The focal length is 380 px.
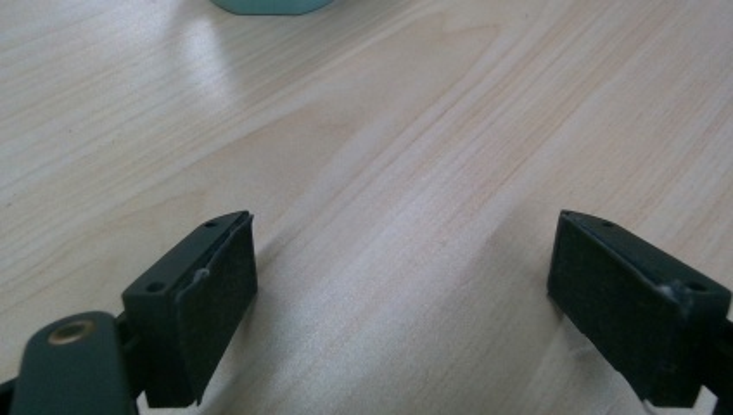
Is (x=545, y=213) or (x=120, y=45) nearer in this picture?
(x=545, y=213)

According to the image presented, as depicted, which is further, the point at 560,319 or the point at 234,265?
the point at 560,319

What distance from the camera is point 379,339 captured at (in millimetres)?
97

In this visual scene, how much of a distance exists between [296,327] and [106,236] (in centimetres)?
6.4

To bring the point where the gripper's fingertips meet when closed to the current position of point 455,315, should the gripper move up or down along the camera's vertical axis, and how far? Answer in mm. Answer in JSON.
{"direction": "down", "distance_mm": 21}

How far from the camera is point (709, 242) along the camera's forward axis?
11.0 cm

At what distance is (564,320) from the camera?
3.93 inches

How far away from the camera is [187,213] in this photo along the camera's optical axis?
0.374ft

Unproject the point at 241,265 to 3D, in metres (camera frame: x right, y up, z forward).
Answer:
(-0.028, -0.013, 0.083)

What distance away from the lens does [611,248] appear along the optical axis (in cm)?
7.1

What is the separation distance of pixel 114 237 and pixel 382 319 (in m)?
0.08

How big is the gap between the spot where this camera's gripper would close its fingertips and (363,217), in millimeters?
12

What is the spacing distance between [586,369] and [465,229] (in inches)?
1.84

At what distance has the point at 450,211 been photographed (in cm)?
11.5

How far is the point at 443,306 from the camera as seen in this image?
3.99 inches

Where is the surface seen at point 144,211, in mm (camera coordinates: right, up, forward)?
(-68, -1, 114)

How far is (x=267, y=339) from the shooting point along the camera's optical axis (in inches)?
3.83

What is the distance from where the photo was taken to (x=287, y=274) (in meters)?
0.10

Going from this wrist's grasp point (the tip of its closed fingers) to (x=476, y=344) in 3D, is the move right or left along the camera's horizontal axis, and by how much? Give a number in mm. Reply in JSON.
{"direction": "right", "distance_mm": 19}

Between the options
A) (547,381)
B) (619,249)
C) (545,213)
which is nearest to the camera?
(619,249)

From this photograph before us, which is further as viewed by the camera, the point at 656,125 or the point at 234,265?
the point at 656,125

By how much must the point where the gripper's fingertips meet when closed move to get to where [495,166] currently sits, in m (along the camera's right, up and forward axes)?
(0.033, 0.021, 0.010)

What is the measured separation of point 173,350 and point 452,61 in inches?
5.29

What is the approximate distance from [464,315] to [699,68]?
0.14 metres

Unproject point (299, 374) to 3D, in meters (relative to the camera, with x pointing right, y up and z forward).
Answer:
(-0.017, -0.042, 0.093)

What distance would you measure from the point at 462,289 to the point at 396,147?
51 millimetres

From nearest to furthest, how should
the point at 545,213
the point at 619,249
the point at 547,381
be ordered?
the point at 619,249 → the point at 547,381 → the point at 545,213
